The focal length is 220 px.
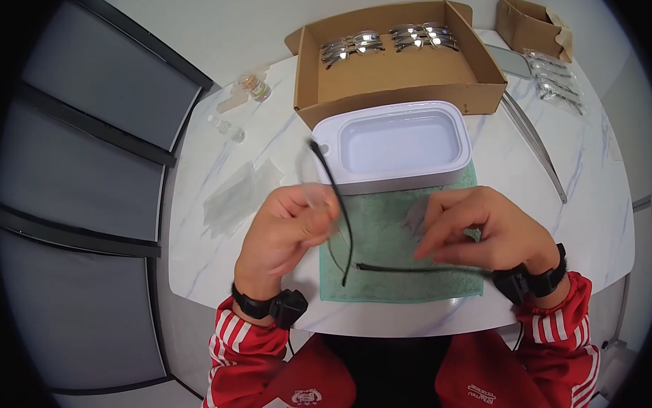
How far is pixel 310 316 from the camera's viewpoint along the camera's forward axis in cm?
32.3

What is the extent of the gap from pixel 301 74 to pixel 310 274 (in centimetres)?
37.8

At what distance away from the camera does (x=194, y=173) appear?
0.509m

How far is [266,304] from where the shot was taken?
265 millimetres

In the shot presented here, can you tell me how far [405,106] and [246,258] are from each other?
27.5 cm

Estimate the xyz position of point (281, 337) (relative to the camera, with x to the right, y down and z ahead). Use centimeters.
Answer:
(-6.9, 20.2, 28.6)

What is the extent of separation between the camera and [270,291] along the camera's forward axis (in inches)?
10.11

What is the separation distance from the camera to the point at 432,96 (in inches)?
9.98

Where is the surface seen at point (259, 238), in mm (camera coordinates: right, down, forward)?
(-65, 33, 208)

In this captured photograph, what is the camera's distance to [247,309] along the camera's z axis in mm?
259

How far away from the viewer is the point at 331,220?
7.55 inches

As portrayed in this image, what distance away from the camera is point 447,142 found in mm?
263

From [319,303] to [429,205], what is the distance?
0.746ft

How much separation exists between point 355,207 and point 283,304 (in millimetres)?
175

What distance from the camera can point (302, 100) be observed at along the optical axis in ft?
1.261

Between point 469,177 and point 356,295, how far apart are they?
24.3 centimetres

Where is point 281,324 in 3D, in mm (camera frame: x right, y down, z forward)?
(-64, 169, 274)
